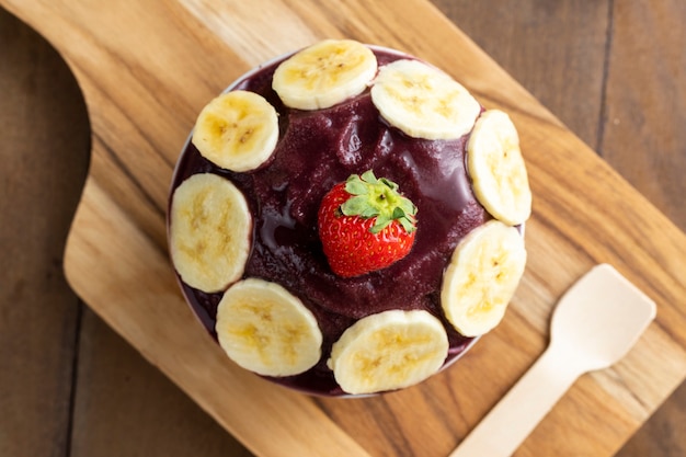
Measure longest side of the strawberry green leaf seen at 378,202. Round it. Write numbers in words. -> one inch
To pick up the frozen acai dessert seen at 349,220, how wide is it across? Round it. Write numbers in words. -> five inches
Exceeds 2 inches in width: the sliced banana ring seen at 389,351? Yes or no? -> no
Can I get the width of the banana slice seen at 209,231? Round it. Write numbers in words. -> one inch
Determine the distance from the banana slice seen at 209,231 to the strawberry seen at 365,225. Round it. Write numbers in words. -> three inches
